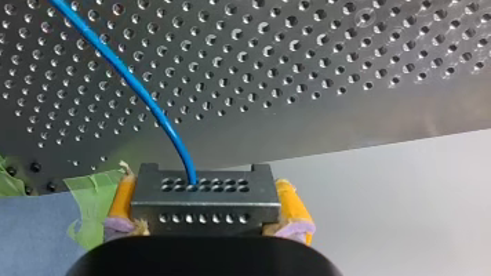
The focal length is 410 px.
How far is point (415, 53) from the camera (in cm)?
31.2
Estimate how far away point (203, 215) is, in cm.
11.6
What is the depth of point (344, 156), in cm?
40.8
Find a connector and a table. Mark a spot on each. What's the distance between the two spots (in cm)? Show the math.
Connector: at (203, 192), depth ≈ 11.7 cm
Table: at (320, 36), depth ≈ 31.4 cm
Offset in the image plane ≈ 12.6 cm
Depth offset = 31.4 - 11.7 = 19.7 cm
Distance = √(offset in the image plane² + depth offset²) = √(12.6² + 19.7²) = 23.4 cm
